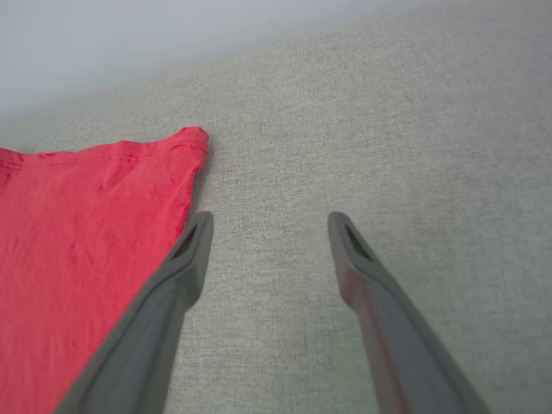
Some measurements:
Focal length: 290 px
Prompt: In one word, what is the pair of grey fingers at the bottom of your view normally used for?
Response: Grasping

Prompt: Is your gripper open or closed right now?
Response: Your gripper is open, with a clear gap between its two fingers.

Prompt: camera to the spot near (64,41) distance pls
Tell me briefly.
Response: About 39.1 centimeters from the camera.

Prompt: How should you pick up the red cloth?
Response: Pinch a raised fold or edge of the cloth between your fingers and lift it gently.

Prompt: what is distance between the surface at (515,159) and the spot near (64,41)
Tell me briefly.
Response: That's roughly 53.9 centimeters.

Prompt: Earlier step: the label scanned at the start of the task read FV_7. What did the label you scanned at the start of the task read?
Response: The label read FV_7.

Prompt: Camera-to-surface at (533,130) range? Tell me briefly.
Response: Looks like 17.2 centimeters.

